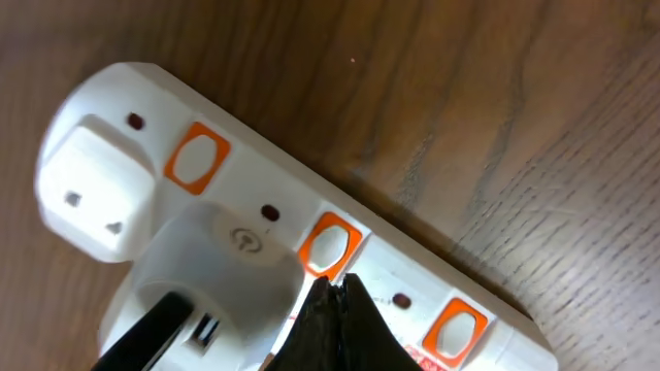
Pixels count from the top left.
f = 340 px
At what distance from the camera does the white adapter seen at (207, 272) appear?
A) 8.9 cm B) 12.6 cm C) 6.3 cm D) 17.8 cm
A)
What is the distance between the camera and the orange switch seen at (330, 247)?
A) 23.5 cm B) 5.9 cm C) 11.7 cm
C)
How far away does point (524, 307) sit from the point where this was shot?
A) 13.4 cm B) 103.3 cm C) 26.5 cm D) 52.3 cm
A)
Any idea how far the orange switch seen at (330, 247) is from point (524, 307)?
A) 8.5 cm B) 12.7 cm C) 19.0 cm
A)
Range to point (309, 20)?
A) 48.2 cm B) 5.6 cm C) 11.5 cm D) 23.6 cm
C)
